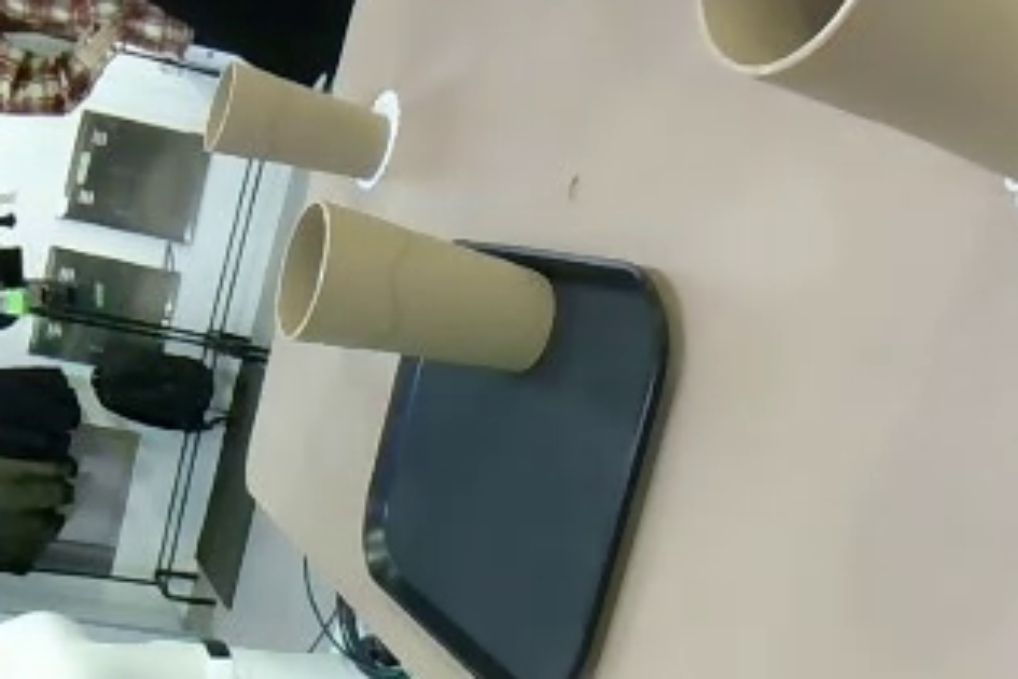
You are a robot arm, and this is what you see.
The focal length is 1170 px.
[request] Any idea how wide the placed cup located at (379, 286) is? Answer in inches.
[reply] 3 inches
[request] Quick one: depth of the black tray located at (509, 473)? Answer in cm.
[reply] 74 centimetres
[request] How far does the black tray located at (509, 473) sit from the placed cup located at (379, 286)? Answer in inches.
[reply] 6 inches
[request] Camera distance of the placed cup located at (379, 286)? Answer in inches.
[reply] 26 inches
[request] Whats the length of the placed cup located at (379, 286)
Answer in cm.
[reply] 17 centimetres
